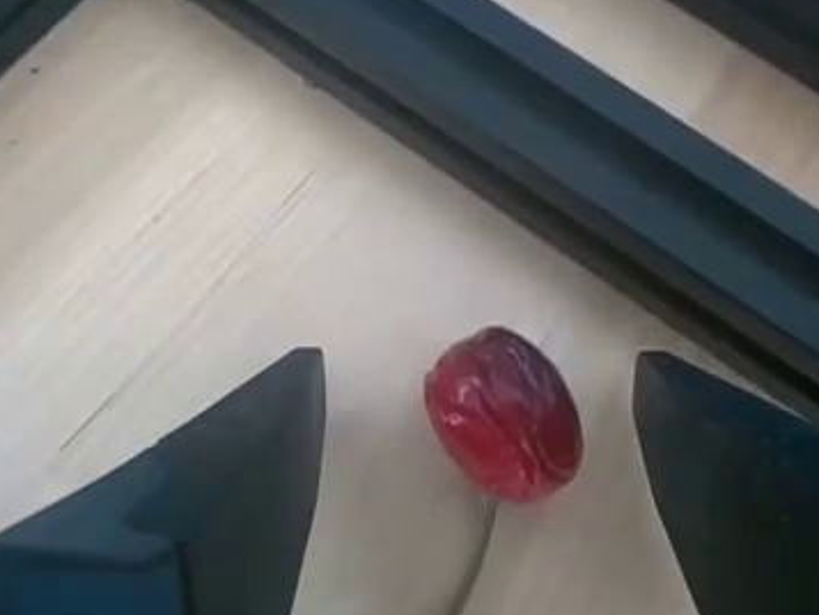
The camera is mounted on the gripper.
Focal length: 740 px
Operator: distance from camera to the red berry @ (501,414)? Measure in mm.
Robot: 107 millimeters
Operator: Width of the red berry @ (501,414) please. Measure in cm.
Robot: 2 centimeters
